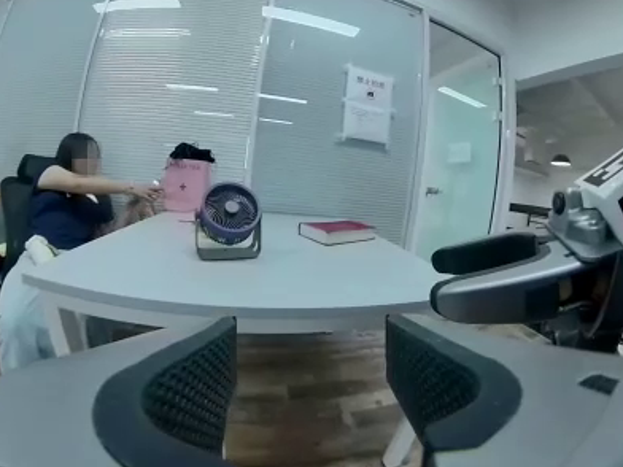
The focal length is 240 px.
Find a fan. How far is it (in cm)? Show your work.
Location: (229, 212)
Opposite edges: (196, 221), (259, 221)
Size in pixels = 259 - 196 = 63 px
Actual size ~ 15.9 cm
Distance from the camera = focal length * actual size / size in pixels = 240 * 15.9 / 63 = 60.6 cm
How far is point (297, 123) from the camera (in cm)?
138.8
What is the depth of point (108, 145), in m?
1.150
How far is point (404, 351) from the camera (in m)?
0.077
